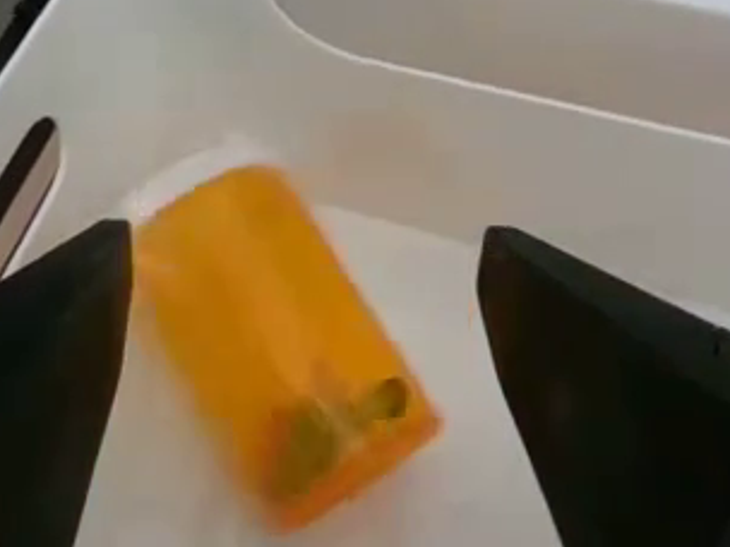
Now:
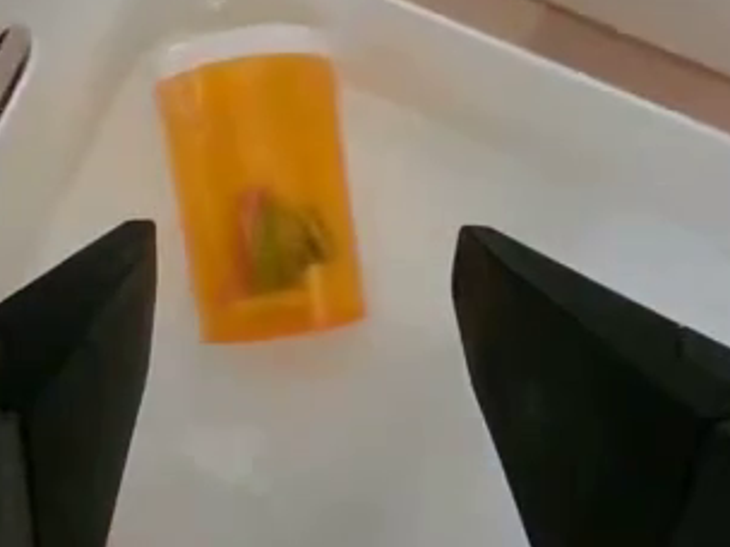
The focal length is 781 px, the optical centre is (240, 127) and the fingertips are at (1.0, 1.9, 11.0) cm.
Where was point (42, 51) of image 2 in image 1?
[66, 166]
